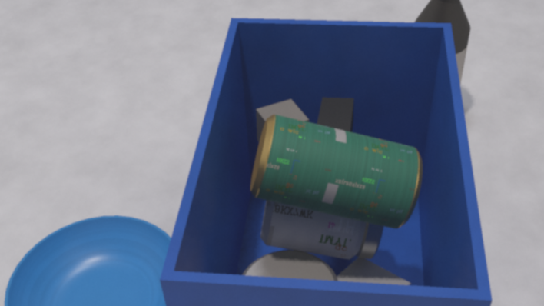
How far is the point at 413,124 from where the picture was taken in inches?
27.6

Looking at this photo, what's the depth of the bowl at 90,287 in inches?
27.4

the camera and the point at 376,169 less than 30 inches apart?
yep

If I'm looking through this camera, how far away is the can at 336,172 in inches?
20.2

What depth does the camera see the point at 53,18 at in inches?
42.4

Where along the depth axis is the point at 397,131, counting from the camera in inches?
28.0

